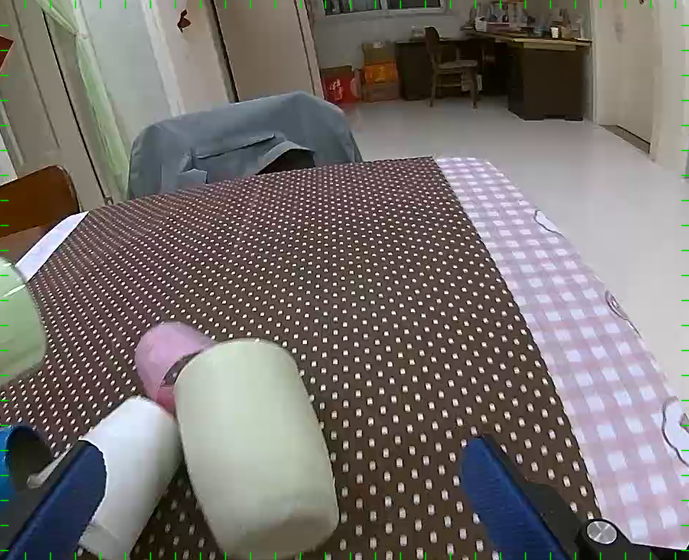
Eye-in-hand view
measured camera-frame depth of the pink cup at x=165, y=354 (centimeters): 26.6
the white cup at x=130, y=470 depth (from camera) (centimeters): 20.2
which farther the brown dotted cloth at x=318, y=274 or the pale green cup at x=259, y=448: brown dotted cloth
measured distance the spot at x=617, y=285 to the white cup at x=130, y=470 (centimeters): 173.4
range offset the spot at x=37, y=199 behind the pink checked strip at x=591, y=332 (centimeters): 51.3
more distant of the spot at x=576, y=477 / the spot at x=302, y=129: spot at x=302, y=129
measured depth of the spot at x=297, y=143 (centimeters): 88.3
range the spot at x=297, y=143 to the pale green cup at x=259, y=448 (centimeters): 78.0
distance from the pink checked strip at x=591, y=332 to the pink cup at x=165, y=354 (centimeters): 31.6
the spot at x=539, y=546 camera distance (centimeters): 6.9
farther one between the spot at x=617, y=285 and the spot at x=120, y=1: spot at x=120, y=1
